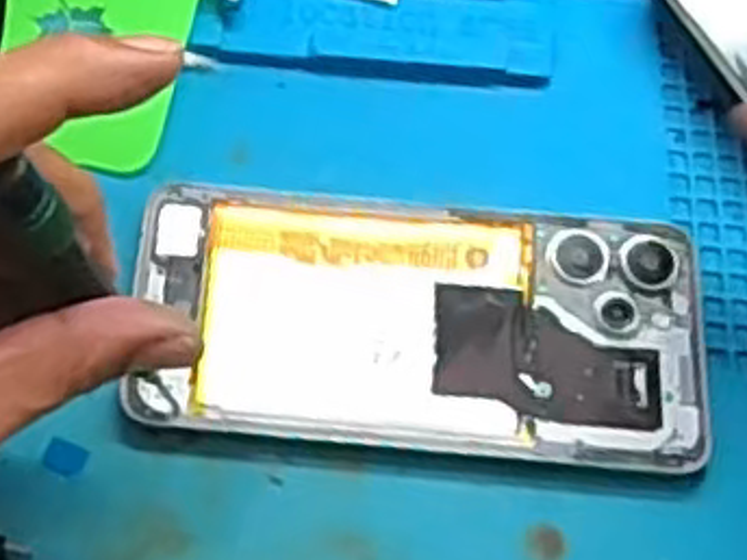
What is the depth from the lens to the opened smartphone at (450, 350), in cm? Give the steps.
Edge pixels: (133, 287), (704, 339)
Real size across the line of sight ≈ 17.0 cm
Apparent size = sqrt((704 - 133)^2 + (339 - 287)^2) = 573 px
Focal length ≈ 1250 px
Distance from the camera = focal length * real size / apparent size = 1250 * 17.0 / 573 = 37.1 cm
